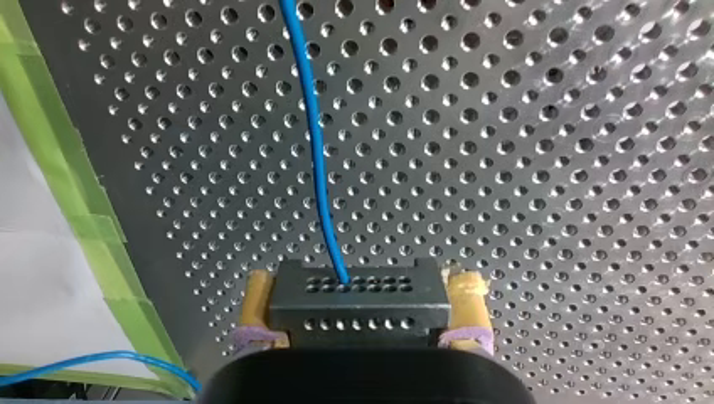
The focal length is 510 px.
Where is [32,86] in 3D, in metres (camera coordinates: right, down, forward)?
(-0.197, -0.078, 0.307)

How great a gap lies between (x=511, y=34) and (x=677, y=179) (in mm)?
125

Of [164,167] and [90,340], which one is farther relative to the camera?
[90,340]

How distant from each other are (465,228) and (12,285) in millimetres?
403

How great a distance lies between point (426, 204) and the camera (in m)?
0.315

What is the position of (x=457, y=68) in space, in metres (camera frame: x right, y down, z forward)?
(0.050, -0.075, 0.257)

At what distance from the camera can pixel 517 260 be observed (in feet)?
1.088

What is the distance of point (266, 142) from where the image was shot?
0.999ft

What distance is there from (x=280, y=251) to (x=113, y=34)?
0.556 ft

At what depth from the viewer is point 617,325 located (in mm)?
355

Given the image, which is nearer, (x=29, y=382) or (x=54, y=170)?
(x=54, y=170)

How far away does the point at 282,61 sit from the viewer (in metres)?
0.270

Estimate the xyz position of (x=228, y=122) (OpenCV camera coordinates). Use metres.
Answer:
(-0.078, -0.056, 0.304)

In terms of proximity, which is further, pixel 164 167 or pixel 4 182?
pixel 4 182

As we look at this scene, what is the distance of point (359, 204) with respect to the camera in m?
0.323

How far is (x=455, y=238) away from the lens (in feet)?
1.089

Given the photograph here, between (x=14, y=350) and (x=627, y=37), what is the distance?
2.007 ft

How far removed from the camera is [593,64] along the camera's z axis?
24.5cm

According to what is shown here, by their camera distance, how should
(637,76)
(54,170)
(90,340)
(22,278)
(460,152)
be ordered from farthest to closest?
1. (90,340)
2. (22,278)
3. (54,170)
4. (460,152)
5. (637,76)

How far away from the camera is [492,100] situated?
0.874 feet

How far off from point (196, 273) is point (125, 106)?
0.464ft

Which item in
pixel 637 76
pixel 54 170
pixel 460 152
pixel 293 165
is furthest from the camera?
pixel 54 170
